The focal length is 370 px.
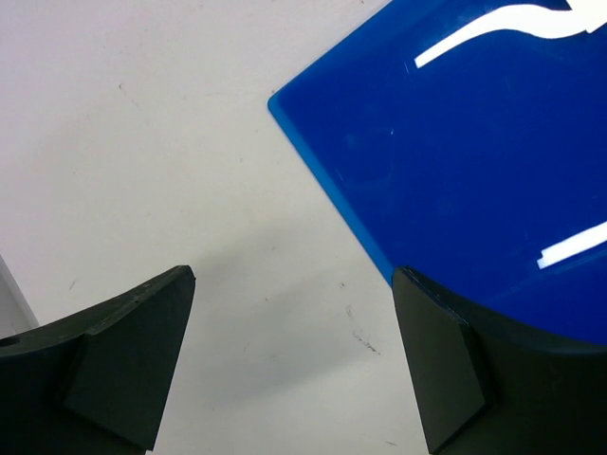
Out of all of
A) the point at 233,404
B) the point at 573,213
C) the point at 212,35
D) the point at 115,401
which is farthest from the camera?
the point at 233,404

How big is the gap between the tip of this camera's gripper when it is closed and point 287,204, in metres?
0.132

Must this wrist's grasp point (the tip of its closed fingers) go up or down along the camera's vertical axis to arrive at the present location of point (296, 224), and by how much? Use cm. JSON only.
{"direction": "up", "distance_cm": 2.3}

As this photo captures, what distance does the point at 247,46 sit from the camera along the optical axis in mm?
265

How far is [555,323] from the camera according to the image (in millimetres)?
257

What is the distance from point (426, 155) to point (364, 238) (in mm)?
72

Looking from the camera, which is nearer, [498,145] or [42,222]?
[498,145]

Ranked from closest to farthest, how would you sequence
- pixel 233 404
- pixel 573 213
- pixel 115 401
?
pixel 115 401 → pixel 573 213 → pixel 233 404

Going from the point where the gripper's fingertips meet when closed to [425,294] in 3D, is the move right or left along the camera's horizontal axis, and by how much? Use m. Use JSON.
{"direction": "right", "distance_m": 0.041}

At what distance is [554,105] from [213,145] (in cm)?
23.5

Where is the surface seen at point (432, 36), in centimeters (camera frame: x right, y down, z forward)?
(8.4, -13.1, 24.5)

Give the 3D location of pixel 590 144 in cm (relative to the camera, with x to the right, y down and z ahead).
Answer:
(18.5, -5.7, 23.9)

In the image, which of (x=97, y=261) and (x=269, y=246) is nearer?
(x=269, y=246)

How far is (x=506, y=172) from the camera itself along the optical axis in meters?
0.249

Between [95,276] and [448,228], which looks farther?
[95,276]

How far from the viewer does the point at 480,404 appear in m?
0.076

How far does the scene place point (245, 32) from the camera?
26.4cm

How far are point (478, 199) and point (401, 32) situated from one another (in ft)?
0.409

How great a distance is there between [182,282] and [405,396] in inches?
8.56

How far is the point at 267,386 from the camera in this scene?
29.8 centimetres

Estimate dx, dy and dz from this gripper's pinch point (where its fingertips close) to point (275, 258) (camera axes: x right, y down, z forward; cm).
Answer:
(-1.7, 0.3, 13.4)

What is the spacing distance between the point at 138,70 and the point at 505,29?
0.854 ft

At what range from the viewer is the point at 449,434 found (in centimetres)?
9.3

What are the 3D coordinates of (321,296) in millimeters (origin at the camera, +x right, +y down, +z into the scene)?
(12, 48, 281)

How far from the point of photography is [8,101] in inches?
11.73

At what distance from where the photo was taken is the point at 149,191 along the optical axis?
291mm

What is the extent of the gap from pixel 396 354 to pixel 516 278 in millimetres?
102
